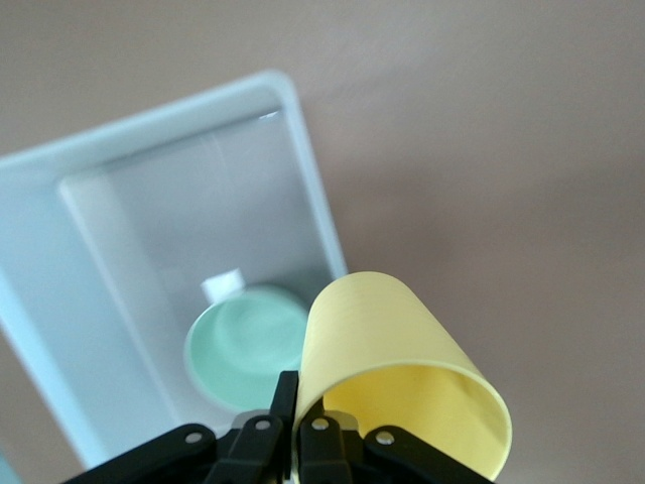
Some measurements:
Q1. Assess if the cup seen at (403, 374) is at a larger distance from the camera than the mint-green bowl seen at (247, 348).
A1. No.

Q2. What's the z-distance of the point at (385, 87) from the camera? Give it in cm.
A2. 31.8

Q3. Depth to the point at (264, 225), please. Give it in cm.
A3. 35.4

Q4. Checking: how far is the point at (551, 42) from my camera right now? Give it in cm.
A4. 30.6

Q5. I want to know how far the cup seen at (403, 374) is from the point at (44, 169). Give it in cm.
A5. 33.4

